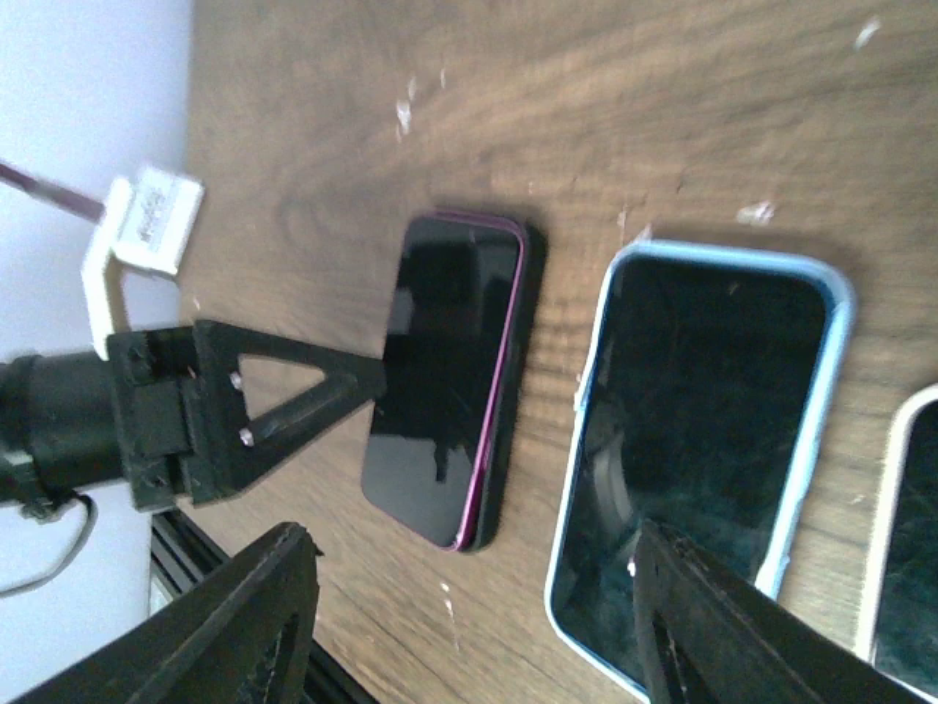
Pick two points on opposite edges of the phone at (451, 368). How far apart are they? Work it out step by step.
True span ~ 15.1 cm
Edges: (423, 536), (478, 216)
Span in pixels = sqrt((478 - 423)**2 + (536 - 216)**2) = 325 px
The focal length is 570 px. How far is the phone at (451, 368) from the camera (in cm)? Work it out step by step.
Distance = focal length * true span / span in pixels = 570 * 15.1 / 325 = 26.5 cm
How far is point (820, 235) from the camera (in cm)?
16.6
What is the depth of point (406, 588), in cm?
30.6
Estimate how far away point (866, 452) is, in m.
0.157
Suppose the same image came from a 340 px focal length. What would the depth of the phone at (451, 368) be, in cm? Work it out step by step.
Distance = focal length * true span / span in pixels = 340 * 15.1 / 325 = 15.8 cm
